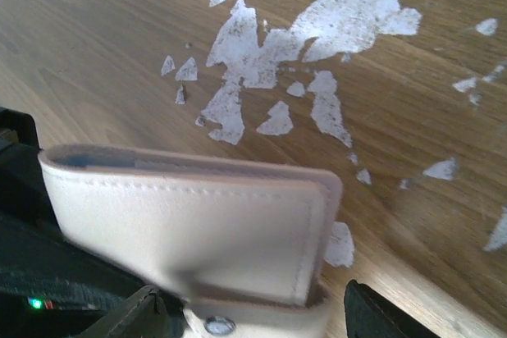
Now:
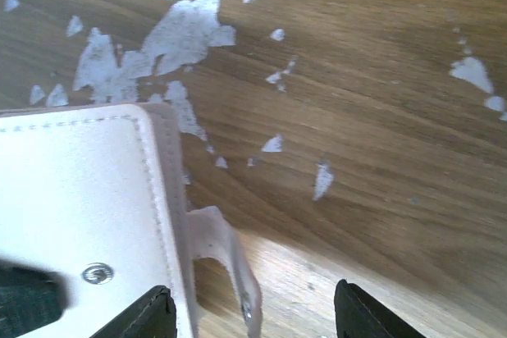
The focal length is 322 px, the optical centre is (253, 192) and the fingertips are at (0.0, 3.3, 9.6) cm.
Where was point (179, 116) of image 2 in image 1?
[322, 112]
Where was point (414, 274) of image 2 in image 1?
out of view
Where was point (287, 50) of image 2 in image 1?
[497, 49]
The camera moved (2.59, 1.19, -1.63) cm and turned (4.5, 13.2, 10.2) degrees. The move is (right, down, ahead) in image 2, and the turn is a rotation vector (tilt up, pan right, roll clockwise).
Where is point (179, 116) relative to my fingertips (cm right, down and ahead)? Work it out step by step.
In image 1: (322, 112)
Lens distortion: small
Without the rotation = (322, 112) rotated by (-4.5, -13.2, -10.2) degrees = (234, 135)
Parallax in x = 234 - 179 = 55 px
Pixels from centre = 234 - 253 = -19 px
Depth = (focal length · move right - pixels from centre · move ahead) / parallax = (322 · 2.59 - (-19) · (-1.63)) / 55 = (833.98 - 30.97) / 55 = 803.01 / 55 = 14.6 cm
Right of the camera = (x - centre x) · depth / focal length = (179 - 253) · 14.6 / 322 = -3.4 cm
Down from the camera = (y - centre y) · depth / focal length = (116 - 192) · 14.6 / 322 = -3.4 cm
From the fingertips = (right, down, depth) - fingertips = (-3.4, -3.4, 14.6) - (0.0, 3.3, 9.6) = (-3.4, -6.7, 5.0) cm
Between the fingers? no
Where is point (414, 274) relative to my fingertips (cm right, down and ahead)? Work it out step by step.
In image 1: out of view, so can't triangulate
Depth by eye ≈ 11.5 cm
Right of the camera = (x - centre x) · depth / focal length = (414 - 253) · 11.5 / 322 = 5.8 cm
Down from the camera = (y - centre y) · depth / focal length = (274 - 192) · 11.5 / 322 = 2.9 cm
From the fingertips = (right, down, depth) - fingertips = (5.8, 2.9, 11.5) - (0.0, 3.3, 9.6) = (5.8, -0.4, 1.9) cm
Between the fingers? no
